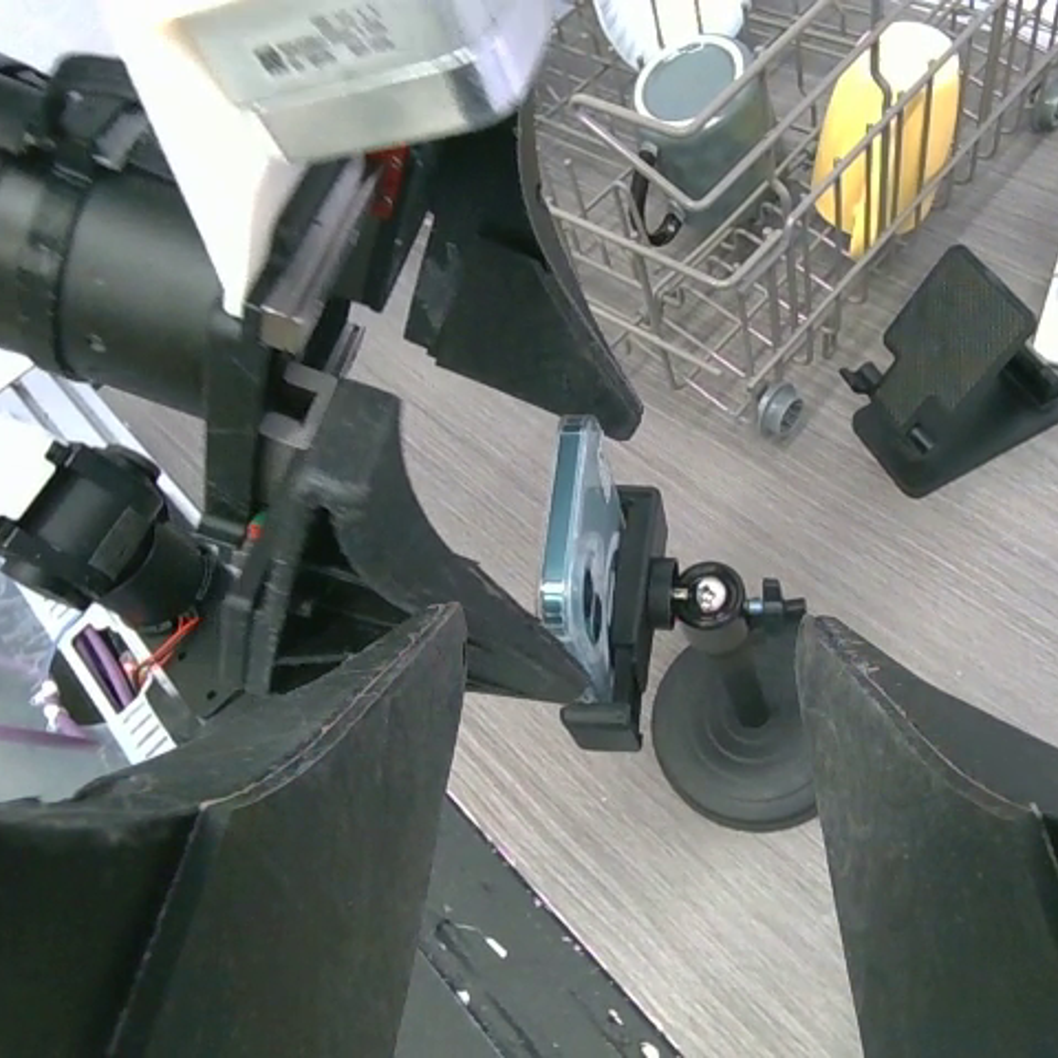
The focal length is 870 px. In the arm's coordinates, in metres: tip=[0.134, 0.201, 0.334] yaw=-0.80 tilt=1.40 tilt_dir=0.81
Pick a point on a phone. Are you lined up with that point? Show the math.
Phone: at (587, 516)
Going straight down, the gripper lands at: (773, 885)
Gap right in the image ≈ -0.031 m
Gap up in the image ≈ 0.072 m
Image right, in the arm's axes = (cos(yaw), sin(yaw)) = (cos(-0.80), sin(-0.80)) = (0.697, -0.717)
Image up, in the arm's axes = (-sin(yaw), cos(yaw)) = (0.717, 0.697)
Move = gap right · image right + gap up · image up = -0.031 · (0.697, -0.717) + 0.072 · (0.717, 0.697) = (0.030, 0.072) m
Target = tip + move = (0.134, 0.201) + (0.030, 0.072) = (0.164, 0.273) m
Length of the move = √(0.030² + 0.072²) = 0.078 m
Lined up (within 0.02 m)? 0.078 ≥ 0.02, so no
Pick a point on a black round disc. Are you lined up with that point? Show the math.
Black round disc: at (743, 776)
Going straight down, the gripper lands at: (773, 885)
Gap right in the image ≈ -0.011 m
Gap up in the image ≈ 0.051 m
Image right, in the arm's axes = (cos(yaw), sin(yaw)) = (cos(-0.80), sin(-0.80)) = (0.697, -0.717)
Image up, in the arm's axes = (-sin(yaw), cos(yaw)) = (0.717, 0.697)
Move = gap right · image right + gap up · image up = -0.011 · (0.697, -0.717) + 0.051 · (0.717, 0.697) = (0.029, 0.043) m
Target = tip + move = (0.134, 0.201) + (0.029, 0.043) = (0.163, 0.244) m
Length of the move = √(0.029² + 0.043²) = 0.052 m
Lined up (within 0.02 m)? 0.052 ≥ 0.02, so no
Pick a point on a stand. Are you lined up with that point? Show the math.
Stand: at (964, 395)
Going straight down, the gripper lands at: (773, 885)
Gap right in the image ≈ 0.120 m
Gap up in the image ≈ 0.224 m
Image right, in the arm's axes = (cos(yaw), sin(yaw)) = (cos(-0.80), sin(-0.80)) = (0.697, -0.717)
Image up, in the arm's axes = (-sin(yaw), cos(yaw)) = (0.717, 0.697)
Move = gap right · image right + gap up · image up = 0.120 · (0.697, -0.717) + 0.224 · (0.717, 0.697) = (0.244, 0.070) m
Target = tip + move = (0.134, 0.201) + (0.244, 0.070) = (0.378, 0.271) m
Length of the move = √(0.244² + 0.070²) = 0.254 m
Lined up (within 0.02 m)? 0.254 ≥ 0.02, so no
